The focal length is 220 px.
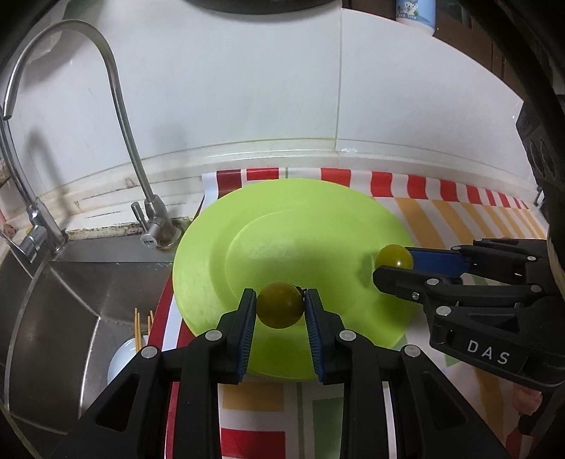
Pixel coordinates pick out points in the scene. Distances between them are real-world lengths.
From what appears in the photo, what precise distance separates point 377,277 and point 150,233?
212 mm

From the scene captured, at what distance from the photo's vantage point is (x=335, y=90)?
0.698ft

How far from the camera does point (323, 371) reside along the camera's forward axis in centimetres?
6.6

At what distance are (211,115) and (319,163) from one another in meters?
0.152

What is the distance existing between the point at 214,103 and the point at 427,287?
10.93 inches

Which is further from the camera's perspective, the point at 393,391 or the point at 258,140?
the point at 258,140

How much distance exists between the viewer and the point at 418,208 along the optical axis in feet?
0.832

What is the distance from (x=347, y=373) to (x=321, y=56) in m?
0.285

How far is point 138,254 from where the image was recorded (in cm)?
23.0

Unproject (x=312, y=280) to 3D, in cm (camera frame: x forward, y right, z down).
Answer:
(17.7, 2.7, 3.3)

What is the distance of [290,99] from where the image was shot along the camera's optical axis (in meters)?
0.222

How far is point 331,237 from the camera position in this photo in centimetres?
21.1

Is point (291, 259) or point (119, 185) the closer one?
point (291, 259)

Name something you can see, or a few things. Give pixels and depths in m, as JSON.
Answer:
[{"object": "green fruit", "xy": [279, 308], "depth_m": 0.113}, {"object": "green plate", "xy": [212, 254], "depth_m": 0.190}]

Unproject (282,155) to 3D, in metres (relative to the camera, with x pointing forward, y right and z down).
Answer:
(0.264, 0.003, -0.108)

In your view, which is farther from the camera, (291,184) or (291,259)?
(291,184)

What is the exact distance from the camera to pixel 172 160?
0.263m

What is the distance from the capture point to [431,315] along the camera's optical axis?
0.258 ft
